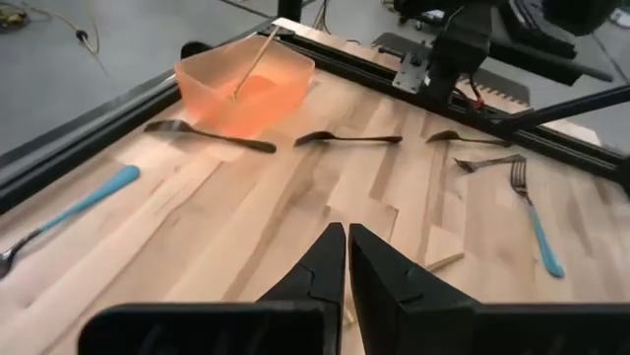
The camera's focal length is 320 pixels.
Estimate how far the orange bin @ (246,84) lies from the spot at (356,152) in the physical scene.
The real-world distance between the spot at (356,152) and the orange bin @ (246,84) is approximately 21.9 cm.
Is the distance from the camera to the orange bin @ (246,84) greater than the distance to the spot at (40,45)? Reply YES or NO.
NO.
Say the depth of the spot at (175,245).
The range from the camera to the spot at (175,245) is 31.8 cm.
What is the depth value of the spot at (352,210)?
The spot at (352,210) is at a depth of 39.5 cm.
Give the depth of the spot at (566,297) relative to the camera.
The range from the camera to the spot at (566,297) is 36.6 cm.
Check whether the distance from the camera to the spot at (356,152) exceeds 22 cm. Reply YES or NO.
YES.
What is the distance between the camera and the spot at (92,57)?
The depth of the spot at (92,57) is 195.7 cm.
